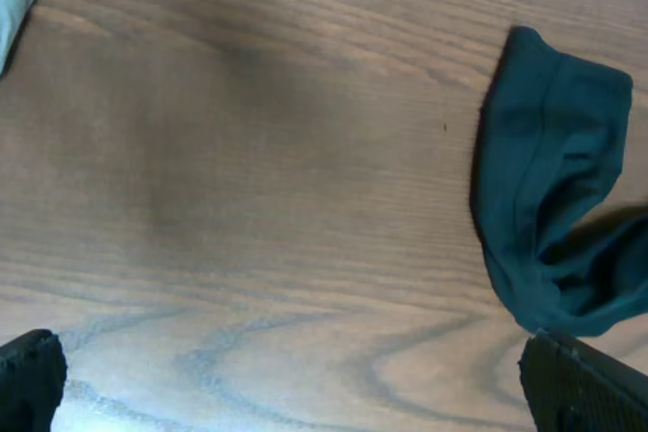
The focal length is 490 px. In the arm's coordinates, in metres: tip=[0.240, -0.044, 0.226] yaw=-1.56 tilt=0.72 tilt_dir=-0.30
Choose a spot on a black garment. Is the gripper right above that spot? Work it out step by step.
Black garment: pixel (576, 279)
Going straight down, the gripper lands at: (200, 311)
Offset right in the image ≈ 0.290 m
Offset up in the image ≈ 0.024 m
Image right, in the arm's axes = (cos(yaw), sin(yaw)) = (cos(-1.56), sin(-1.56)) = (0.011, -1.000)
Image up, in the arm's axes = (-sin(yaw), cos(yaw)) = (1.000, 0.011)
Move = offset right × image right + offset up × image up = 0.290 × (0.011, -1.000) + 0.024 × (1.000, 0.011) = (0.027, -0.290) m
New position = tip + move = (0.240, -0.044) + (0.027, -0.290) = (0.267, -0.334) m
Length of the move = √(0.027² + (-0.290)²) = 0.291 m
Lined up (within 0.02 m)? 0.291 ≥ 0.02, so no
